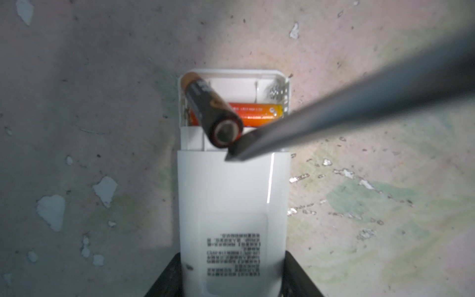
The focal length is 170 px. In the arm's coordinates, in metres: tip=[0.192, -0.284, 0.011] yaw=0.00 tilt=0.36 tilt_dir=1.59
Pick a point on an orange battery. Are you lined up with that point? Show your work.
Orange battery: pixel (256, 114)
Going straight down, the gripper lands at: (229, 258)
Offset right in the image ≈ 0.012 m
Offset up in the image ≈ 0.073 m
Image right, in the arm's axes = (cos(yaw), sin(yaw)) = (cos(0.00), sin(0.00)) = (1.000, 0.000)
Image up, in the arm's axes = (-sin(yaw), cos(yaw)) = (0.000, 1.000)
Move = offset right × image right + offset up × image up = 0.012 × (1.000, 0.000) + 0.073 × (0.000, 1.000) = (0.012, 0.073) m
New position = tip + move = (0.192, -0.284) + (0.012, 0.073) = (0.204, -0.211) m
Length of the move = √(0.012² + 0.073²) = 0.074 m
Lined up (within 0.02 m)? 0.074 ≥ 0.02, so no
